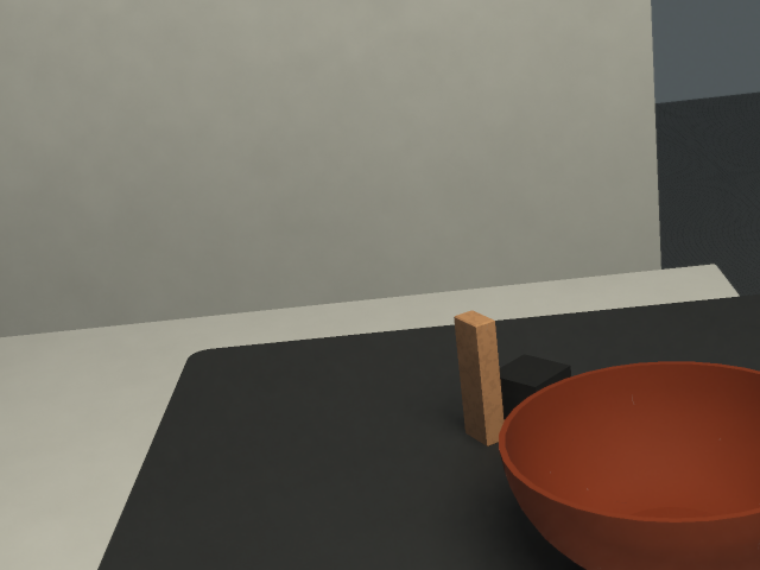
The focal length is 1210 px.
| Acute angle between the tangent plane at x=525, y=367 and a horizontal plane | 0° |
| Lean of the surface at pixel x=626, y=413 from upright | 21° |
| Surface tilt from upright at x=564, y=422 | 19° |
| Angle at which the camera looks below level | 20° |
